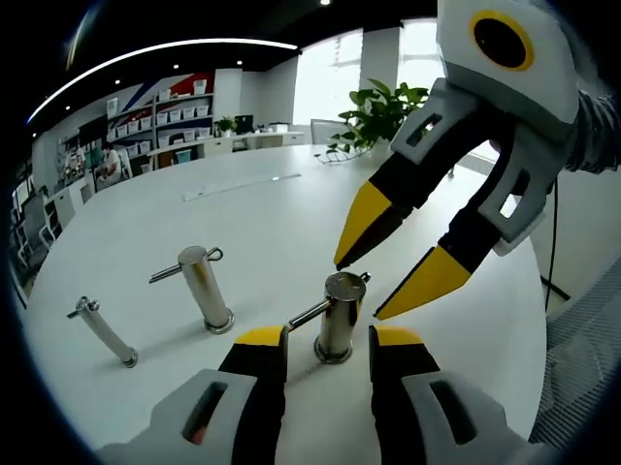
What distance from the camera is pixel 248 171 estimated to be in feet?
1.74

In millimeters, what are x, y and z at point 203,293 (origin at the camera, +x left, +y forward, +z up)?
(75, 108, -35)

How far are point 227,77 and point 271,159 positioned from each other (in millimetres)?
5044

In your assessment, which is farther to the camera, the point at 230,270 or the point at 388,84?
the point at 388,84

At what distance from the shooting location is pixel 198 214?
11.41 inches

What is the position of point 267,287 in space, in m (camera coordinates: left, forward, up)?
(0.051, 0.175, -0.044)

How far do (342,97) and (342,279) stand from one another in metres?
3.61

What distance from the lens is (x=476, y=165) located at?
166.2cm

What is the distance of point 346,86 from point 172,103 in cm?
382.6

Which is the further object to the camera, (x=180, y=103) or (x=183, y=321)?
(x=180, y=103)

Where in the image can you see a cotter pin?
(304, 317)

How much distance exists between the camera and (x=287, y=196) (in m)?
0.38

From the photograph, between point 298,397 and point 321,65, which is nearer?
point 298,397

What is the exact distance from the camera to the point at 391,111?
0.61 meters

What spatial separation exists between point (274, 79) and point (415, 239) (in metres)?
5.52

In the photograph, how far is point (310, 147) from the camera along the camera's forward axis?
1.10 meters

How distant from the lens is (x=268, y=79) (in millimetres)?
4035

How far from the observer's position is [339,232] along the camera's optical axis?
0.27 m
